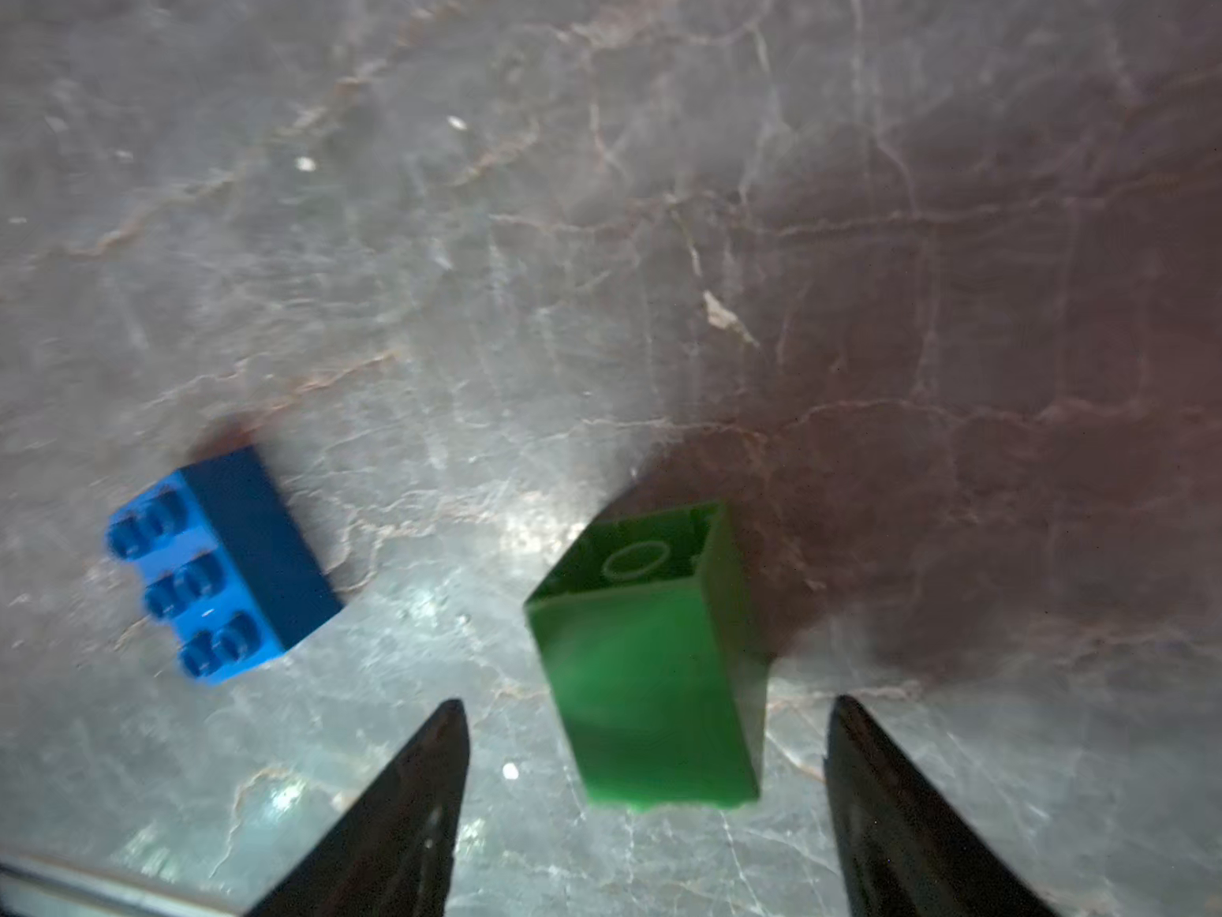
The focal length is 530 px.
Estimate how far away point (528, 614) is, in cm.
8.9
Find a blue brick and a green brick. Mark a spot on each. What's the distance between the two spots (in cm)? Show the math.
Blue brick: pixel (205, 533), depth ≈ 12.5 cm
Green brick: pixel (652, 658), depth ≈ 8.5 cm
Difference in the image plane ≈ 10.5 cm
Depth difference = 12.5 - 8.5 = 4.0 cm
Distance = sqrt(difference in the image plane^2 + depth difference^2) = sqrt(10.5^2 + 4.0^2) = 11.2 cm
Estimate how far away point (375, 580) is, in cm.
14.0
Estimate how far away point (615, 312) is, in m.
0.11
